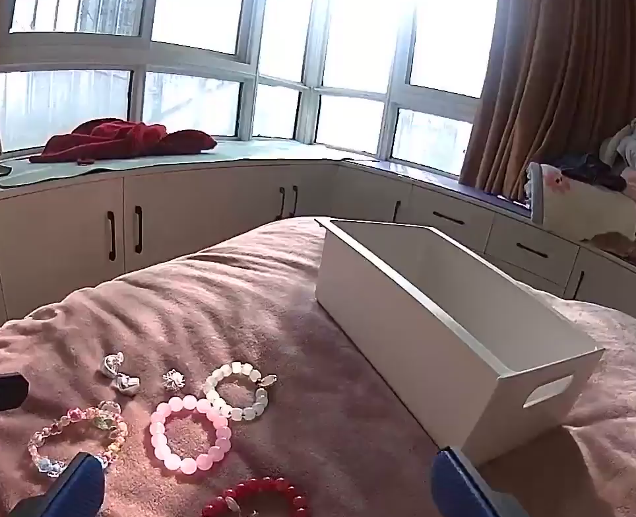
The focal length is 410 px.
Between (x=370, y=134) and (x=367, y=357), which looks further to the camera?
(x=370, y=134)

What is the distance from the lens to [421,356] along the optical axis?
31.5 cm

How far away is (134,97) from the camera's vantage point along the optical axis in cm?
149.8

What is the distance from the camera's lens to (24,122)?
115.7 cm

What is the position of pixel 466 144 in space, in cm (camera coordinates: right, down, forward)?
(80.8, -64.4, 206.0)

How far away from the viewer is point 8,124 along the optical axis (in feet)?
3.619

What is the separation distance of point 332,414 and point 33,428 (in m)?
0.247

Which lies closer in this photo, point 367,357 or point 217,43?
point 367,357

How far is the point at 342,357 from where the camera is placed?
393 mm

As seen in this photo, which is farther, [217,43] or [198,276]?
[217,43]

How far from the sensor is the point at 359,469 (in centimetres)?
26.5

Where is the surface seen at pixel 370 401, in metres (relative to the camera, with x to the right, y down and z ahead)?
(0.048, 0.122, 0.337)

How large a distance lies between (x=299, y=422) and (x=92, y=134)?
1.292 meters

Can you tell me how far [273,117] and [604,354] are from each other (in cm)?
222.0

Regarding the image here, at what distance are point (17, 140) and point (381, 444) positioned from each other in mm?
1556

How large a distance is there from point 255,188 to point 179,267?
2.824 feet

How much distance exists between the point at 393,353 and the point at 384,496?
13.5cm

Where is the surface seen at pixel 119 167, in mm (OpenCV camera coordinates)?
(-494, -252, 934)

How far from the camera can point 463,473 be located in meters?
0.091

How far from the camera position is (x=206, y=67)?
1.752 meters

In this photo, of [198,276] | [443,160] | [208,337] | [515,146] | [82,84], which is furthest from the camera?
[443,160]

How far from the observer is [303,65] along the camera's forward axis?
2383 mm

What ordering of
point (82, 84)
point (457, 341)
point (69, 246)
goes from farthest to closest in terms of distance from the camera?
point (82, 84), point (69, 246), point (457, 341)
